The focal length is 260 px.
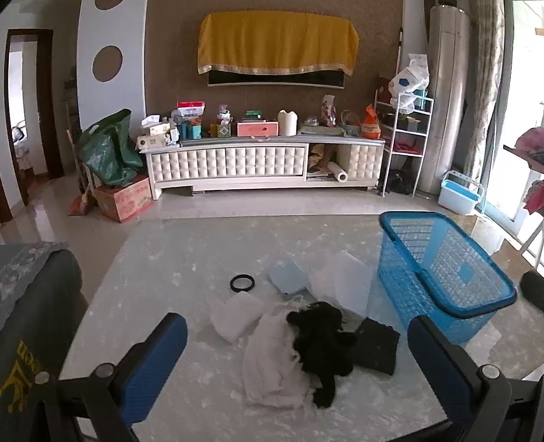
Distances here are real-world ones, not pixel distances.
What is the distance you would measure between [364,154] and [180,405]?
1.815 metres

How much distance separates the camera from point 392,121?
5.236 ft

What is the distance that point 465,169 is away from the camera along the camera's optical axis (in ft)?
5.497

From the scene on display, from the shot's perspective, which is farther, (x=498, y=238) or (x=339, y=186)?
(x=339, y=186)

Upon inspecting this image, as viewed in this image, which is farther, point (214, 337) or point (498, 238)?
point (498, 238)

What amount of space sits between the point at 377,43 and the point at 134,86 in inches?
74.31

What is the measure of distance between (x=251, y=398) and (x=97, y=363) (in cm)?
25.2

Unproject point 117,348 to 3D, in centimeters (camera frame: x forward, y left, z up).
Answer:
(32.9, 25.3, -19.6)

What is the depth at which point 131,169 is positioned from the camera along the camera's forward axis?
5.058ft

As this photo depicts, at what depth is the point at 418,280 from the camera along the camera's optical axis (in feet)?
0.980

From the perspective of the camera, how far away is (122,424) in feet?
0.145

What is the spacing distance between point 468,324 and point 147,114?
86.25 inches

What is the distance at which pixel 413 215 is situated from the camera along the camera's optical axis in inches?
17.36

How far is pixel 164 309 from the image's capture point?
410mm

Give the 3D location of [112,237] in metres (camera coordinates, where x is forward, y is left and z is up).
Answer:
(1.344, 0.956, -0.082)

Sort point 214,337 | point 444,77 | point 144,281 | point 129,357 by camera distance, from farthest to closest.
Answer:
point 444,77
point 144,281
point 214,337
point 129,357

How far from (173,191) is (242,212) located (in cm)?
62.8

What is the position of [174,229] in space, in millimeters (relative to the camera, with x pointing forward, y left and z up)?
(635, 249, -18)

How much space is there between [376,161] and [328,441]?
183.8 centimetres

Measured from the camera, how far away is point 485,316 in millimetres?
258

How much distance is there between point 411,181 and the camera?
6.055ft

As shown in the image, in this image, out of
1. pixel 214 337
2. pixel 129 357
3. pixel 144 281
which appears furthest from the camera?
pixel 144 281
